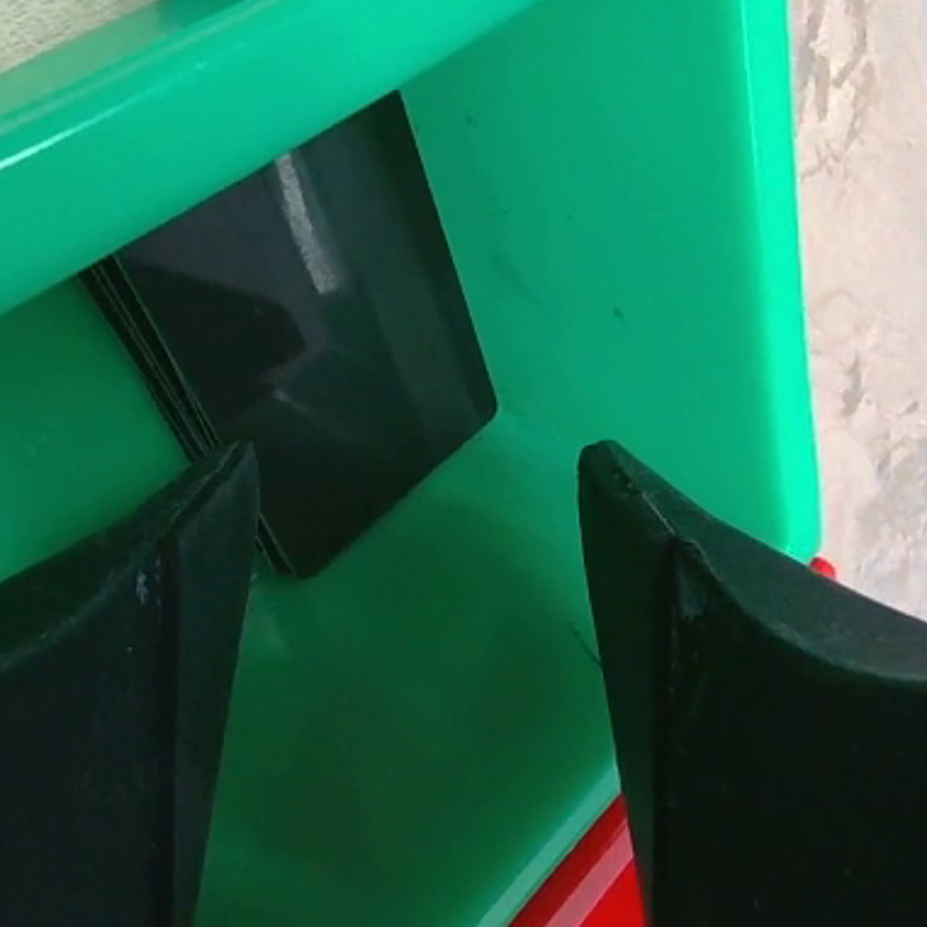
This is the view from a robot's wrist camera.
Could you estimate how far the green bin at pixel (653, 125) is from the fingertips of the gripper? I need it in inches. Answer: About 2.4 inches.
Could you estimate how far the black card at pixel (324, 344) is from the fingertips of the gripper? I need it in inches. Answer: About 1.2 inches.
